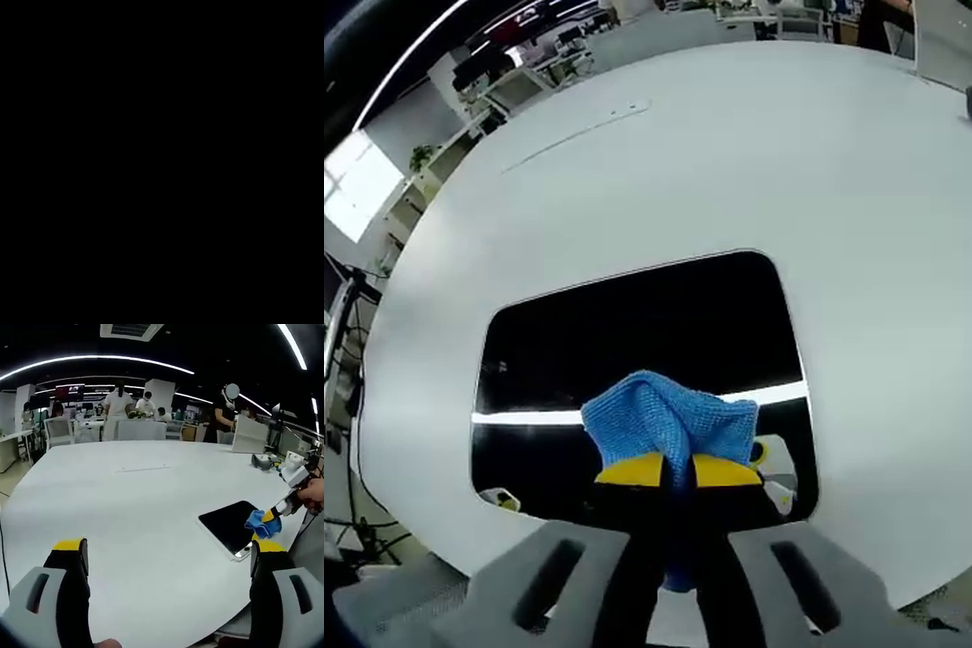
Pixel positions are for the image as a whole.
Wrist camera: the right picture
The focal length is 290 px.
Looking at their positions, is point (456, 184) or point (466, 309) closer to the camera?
point (466, 309)

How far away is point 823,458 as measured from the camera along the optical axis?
0.104 metres

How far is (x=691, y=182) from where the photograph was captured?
0.218m

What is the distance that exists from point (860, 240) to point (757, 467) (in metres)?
0.156

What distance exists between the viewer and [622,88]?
462 mm

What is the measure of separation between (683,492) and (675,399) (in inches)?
1.41

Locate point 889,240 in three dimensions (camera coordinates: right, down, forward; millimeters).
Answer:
(164, -58, 136)

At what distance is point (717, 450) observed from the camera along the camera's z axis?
104 mm

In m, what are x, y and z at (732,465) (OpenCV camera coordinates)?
(0.031, 0.053, 0.093)

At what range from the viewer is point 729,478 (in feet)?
0.279

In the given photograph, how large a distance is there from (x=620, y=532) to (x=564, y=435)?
0.331 feet

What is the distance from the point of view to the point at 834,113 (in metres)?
0.216

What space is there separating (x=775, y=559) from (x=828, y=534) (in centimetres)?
8.2

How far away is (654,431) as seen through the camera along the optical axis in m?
0.104

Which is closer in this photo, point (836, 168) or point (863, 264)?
point (863, 264)

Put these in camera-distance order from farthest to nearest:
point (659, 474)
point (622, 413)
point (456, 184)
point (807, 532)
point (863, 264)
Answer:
point (456, 184) > point (863, 264) > point (622, 413) > point (659, 474) > point (807, 532)

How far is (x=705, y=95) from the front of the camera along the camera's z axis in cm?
31.5
